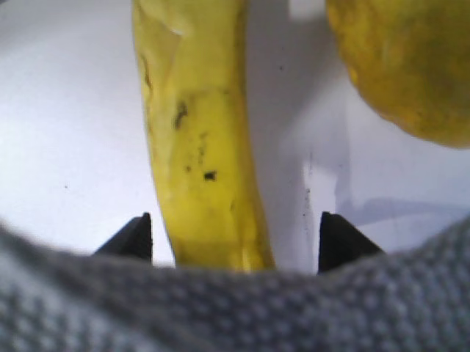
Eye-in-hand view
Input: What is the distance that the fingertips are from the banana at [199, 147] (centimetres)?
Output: about 3.7 cm
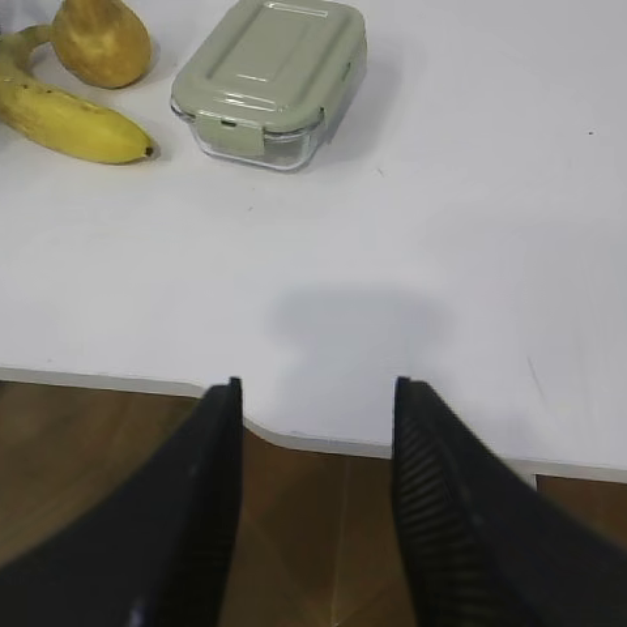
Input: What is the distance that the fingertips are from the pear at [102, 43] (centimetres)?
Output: about 43.5 cm
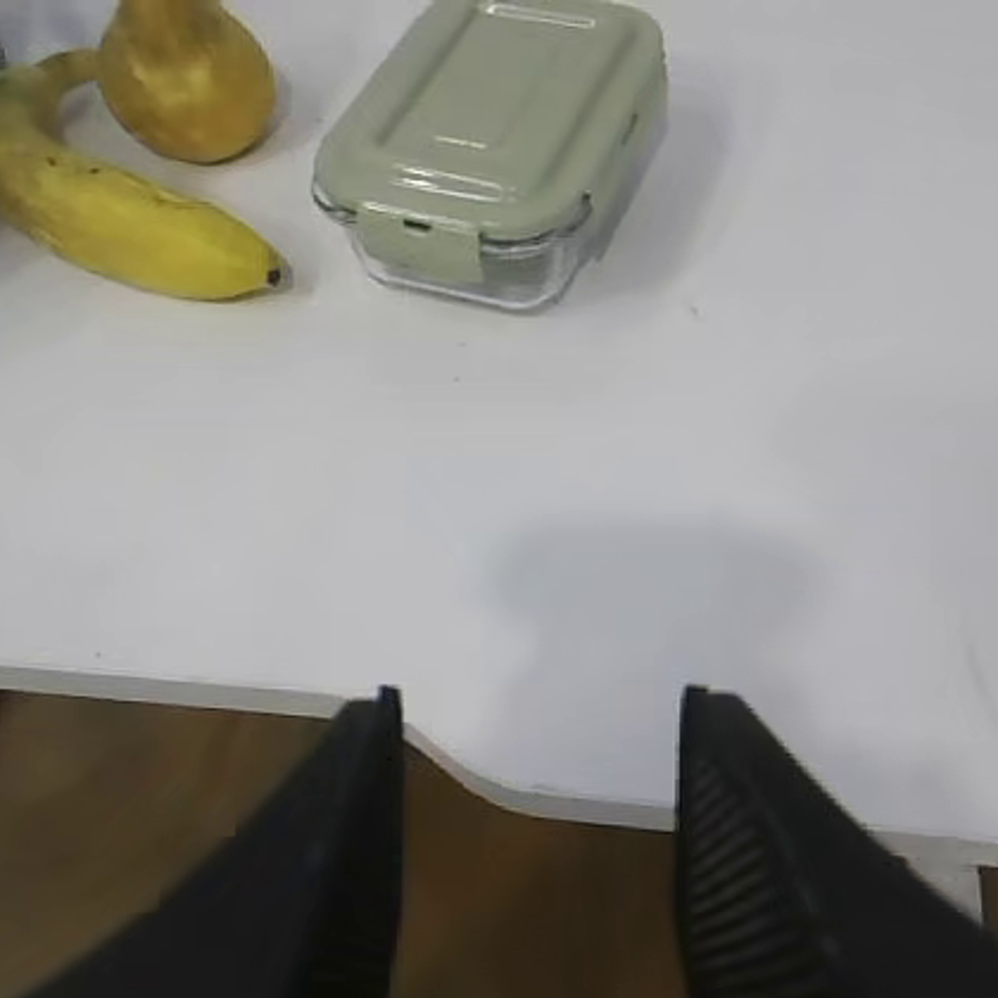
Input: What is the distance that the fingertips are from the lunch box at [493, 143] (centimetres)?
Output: about 33.6 cm
